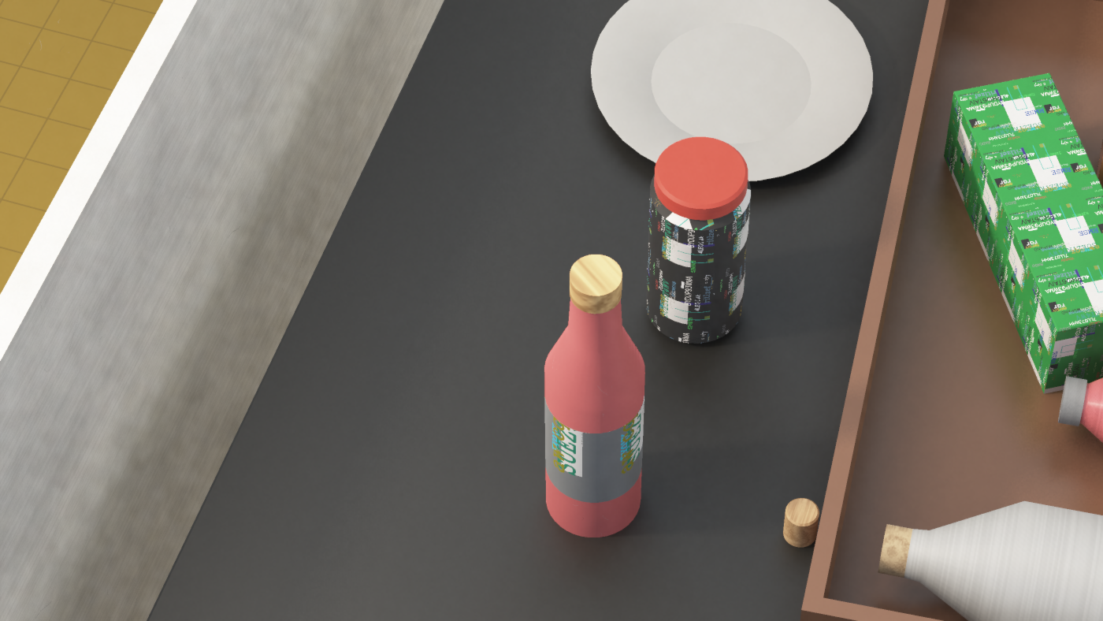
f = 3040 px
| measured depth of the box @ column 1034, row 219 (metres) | 1.96 |
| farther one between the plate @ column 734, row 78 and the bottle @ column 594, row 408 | plate |
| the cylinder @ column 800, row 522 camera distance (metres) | 1.88 |
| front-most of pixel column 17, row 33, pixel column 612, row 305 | pixel column 612, row 305 |
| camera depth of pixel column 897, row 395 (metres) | 1.96 |
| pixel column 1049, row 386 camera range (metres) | 1.96 |
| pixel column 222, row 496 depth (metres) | 1.92 |
